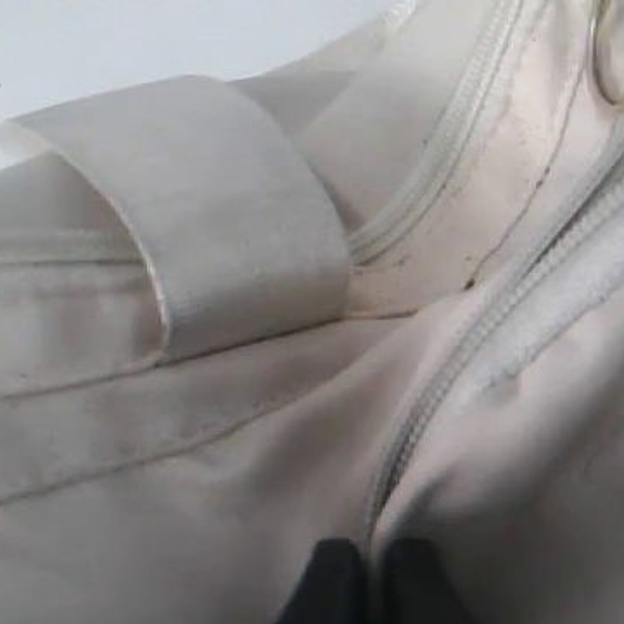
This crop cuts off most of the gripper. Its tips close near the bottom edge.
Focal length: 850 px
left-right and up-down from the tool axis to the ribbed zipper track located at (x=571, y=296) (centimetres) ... right: 3 and up: 3
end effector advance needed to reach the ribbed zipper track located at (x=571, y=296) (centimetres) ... 4
